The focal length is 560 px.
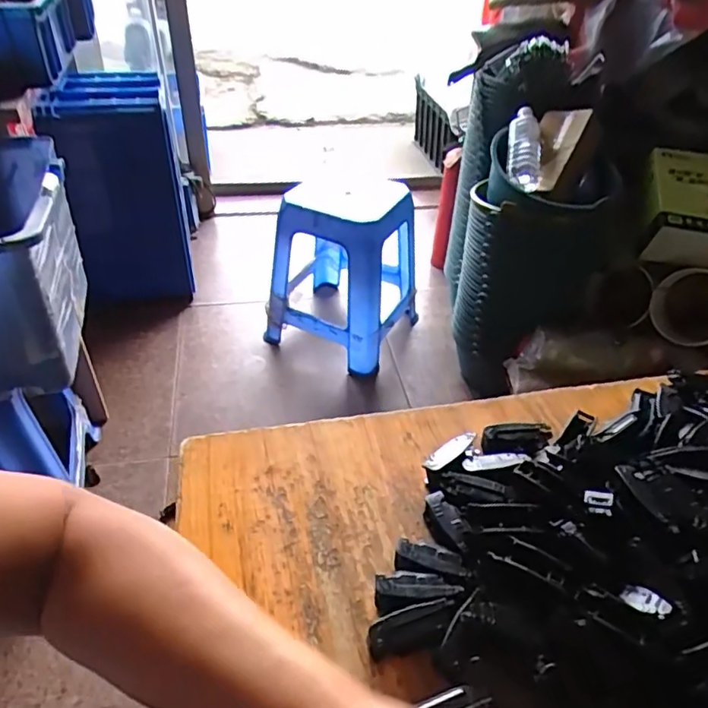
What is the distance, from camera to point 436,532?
34.6 centimetres

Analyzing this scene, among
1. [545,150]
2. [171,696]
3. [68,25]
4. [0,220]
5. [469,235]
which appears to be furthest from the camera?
[469,235]

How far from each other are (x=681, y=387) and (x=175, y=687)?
41.3cm

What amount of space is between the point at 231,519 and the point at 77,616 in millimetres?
104

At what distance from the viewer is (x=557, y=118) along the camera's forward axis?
125.3 cm

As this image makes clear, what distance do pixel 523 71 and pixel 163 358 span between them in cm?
111.6

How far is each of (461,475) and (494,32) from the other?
1722 mm

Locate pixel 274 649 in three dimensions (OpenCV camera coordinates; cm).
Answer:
(-3.2, 12.1, 22.7)

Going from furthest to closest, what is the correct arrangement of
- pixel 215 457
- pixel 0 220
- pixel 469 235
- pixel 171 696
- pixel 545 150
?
pixel 469 235
pixel 545 150
pixel 0 220
pixel 215 457
pixel 171 696

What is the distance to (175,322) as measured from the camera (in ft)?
5.546

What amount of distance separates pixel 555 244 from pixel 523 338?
0.254 metres

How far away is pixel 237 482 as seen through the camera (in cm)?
37.2

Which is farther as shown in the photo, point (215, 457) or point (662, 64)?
point (662, 64)

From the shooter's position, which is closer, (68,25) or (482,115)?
(68,25)

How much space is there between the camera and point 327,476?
0.377m

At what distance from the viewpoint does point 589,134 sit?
1190 millimetres

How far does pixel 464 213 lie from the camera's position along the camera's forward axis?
1.452 metres

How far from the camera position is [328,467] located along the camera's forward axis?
384 mm

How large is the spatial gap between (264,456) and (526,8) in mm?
1741

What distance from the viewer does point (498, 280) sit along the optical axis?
4.228 ft

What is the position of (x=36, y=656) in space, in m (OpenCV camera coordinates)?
(-0.555, 0.530, 0.974)

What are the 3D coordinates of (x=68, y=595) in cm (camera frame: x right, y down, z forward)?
(-13.5, 11.4, 26.3)
